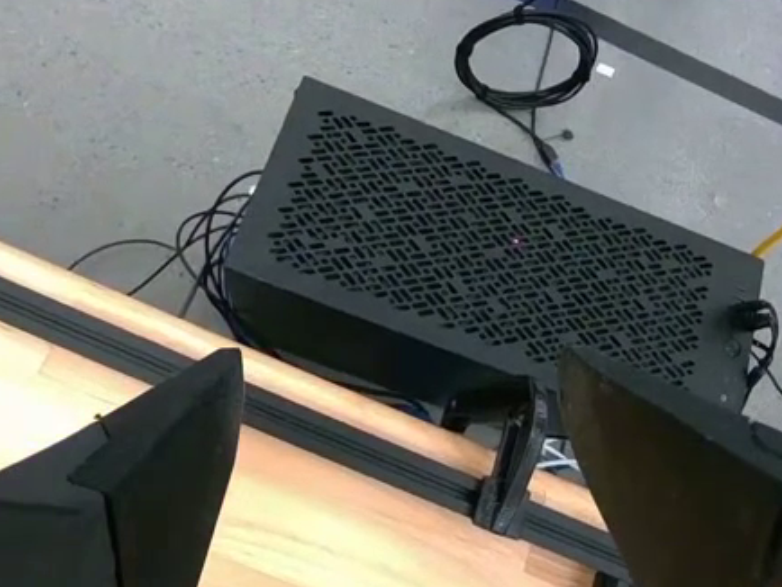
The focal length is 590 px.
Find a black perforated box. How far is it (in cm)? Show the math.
Pixel: (431, 261)
Endpoints: (252, 197), (743, 391)
Span in pixels = sqrt((743 - 252)**2 + (391 - 197)**2) = 528 px
True span ~ 59.9 cm
Distance from the camera = focal length * true span / span in pixels = 590 * 59.9 / 528 = 66.9 cm
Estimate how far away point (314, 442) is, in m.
0.30
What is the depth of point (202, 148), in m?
1.25
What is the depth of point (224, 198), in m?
1.07
